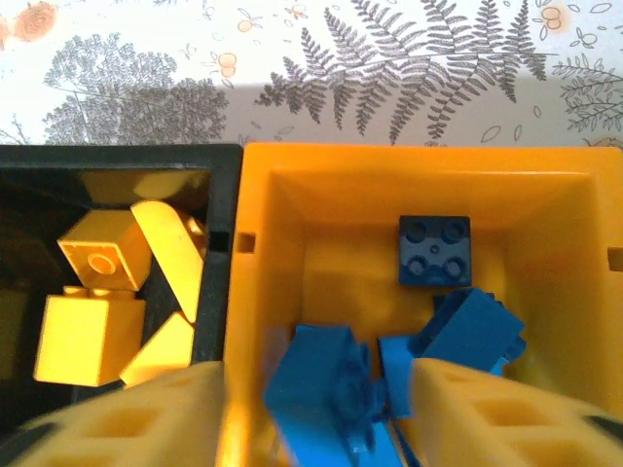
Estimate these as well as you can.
Would the tool's pointing direction hit within 50mm of the yellow-orange bin at pixel [331, 263]? Format: JSON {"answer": true}
Is the blue bricks at pixel [466, 326] further left than the gripper is? Format: JSON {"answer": false}
How far forward along the gripper's pointing direction does the blue bricks at pixel [466, 326] sit relative to the gripper's fingertips, in mm? Format: JSON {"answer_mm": 45}
How far forward along the gripper's pointing direction does the yellow-orange bin at pixel [331, 263] sit relative to the gripper's fingertips, in mm? Format: JSON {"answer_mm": 100}
